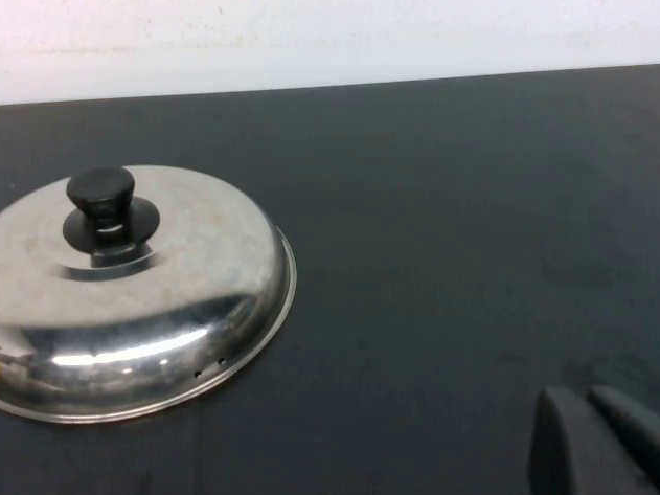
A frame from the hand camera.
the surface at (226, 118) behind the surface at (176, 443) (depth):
25.7 centimetres
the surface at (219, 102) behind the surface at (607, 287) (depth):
19.9 centimetres
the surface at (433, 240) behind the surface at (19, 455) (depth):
12.5 centimetres
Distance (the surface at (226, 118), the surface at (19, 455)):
33.9 centimetres
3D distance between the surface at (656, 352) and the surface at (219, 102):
41.0 centimetres
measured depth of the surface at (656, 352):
34.3 centimetres
